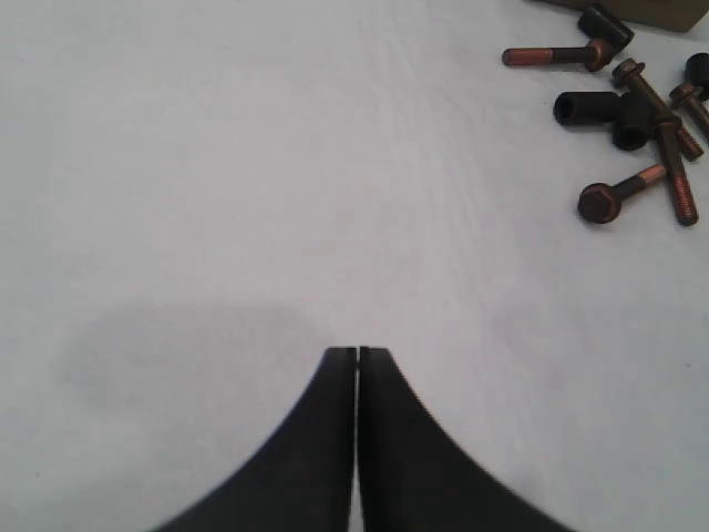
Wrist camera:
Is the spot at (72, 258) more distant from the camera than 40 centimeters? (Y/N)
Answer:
N
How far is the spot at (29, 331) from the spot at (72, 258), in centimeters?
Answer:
2.9 centimeters
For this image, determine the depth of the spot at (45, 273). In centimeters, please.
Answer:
18.8 centimeters
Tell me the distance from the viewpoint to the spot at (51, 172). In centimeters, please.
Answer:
21.0 centimeters
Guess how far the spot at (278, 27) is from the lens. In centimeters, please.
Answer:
29.2 centimeters
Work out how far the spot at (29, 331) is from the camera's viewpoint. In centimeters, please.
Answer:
17.7 centimeters
